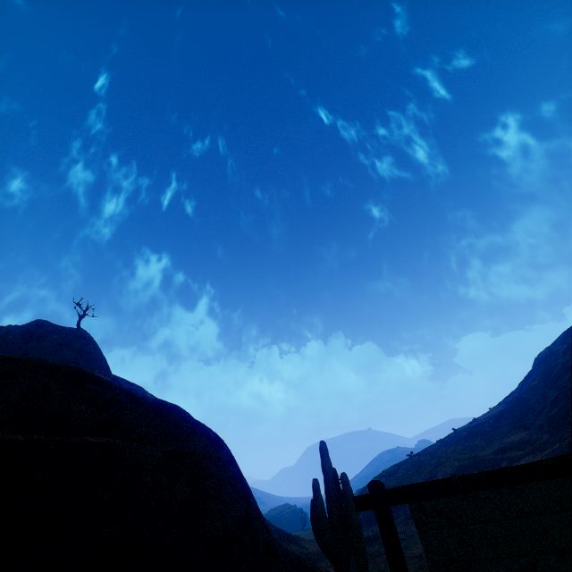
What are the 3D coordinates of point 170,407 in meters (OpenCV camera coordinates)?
(-3.93, 4.11, 9.70)

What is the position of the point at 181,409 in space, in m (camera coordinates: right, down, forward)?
(-3.54, 4.21, 9.73)

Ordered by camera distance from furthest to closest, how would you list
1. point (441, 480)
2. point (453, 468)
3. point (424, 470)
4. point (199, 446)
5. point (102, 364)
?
point (424, 470) → point (102, 364) → point (453, 468) → point (199, 446) → point (441, 480)

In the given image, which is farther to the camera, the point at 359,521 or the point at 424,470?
the point at 424,470

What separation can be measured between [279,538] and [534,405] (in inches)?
1108

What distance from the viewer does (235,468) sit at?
328 inches

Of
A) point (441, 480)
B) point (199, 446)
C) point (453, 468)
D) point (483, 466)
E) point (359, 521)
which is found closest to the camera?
point (441, 480)

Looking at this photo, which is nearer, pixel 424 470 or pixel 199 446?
pixel 199 446

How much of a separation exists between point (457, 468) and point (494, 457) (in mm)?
3277

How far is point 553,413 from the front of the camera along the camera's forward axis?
869 inches

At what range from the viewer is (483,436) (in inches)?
1272

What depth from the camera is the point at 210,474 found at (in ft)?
24.1

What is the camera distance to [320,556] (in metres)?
17.4

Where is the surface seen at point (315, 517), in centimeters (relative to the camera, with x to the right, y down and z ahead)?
(99, 788, 976)

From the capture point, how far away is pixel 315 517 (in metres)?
9.16

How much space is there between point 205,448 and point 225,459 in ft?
2.36

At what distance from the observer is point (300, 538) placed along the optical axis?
22734 millimetres

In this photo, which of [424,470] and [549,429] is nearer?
[549,429]

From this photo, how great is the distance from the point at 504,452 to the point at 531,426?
459 centimetres

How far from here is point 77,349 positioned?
1047 inches

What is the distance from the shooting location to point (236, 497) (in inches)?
293

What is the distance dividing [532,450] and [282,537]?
1875 centimetres

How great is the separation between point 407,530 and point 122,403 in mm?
23794
